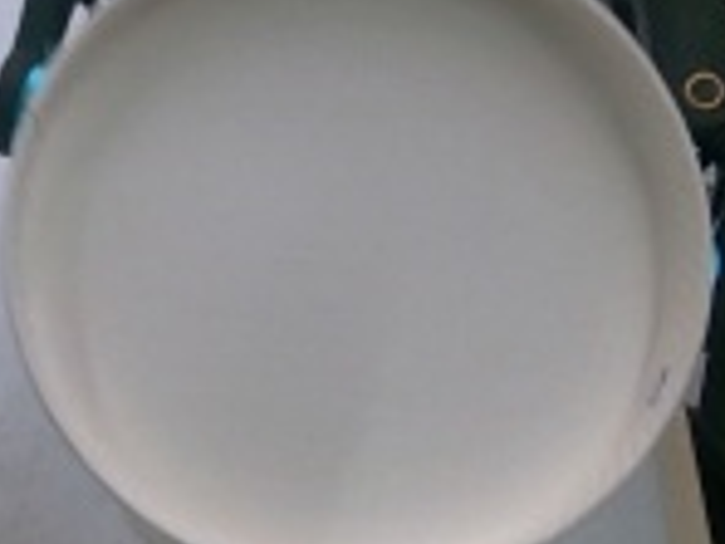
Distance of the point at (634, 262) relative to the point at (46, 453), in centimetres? 17.5
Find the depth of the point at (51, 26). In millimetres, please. 144
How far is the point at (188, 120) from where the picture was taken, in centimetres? 8.4
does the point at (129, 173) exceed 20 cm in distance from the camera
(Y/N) N
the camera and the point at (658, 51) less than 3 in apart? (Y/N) N
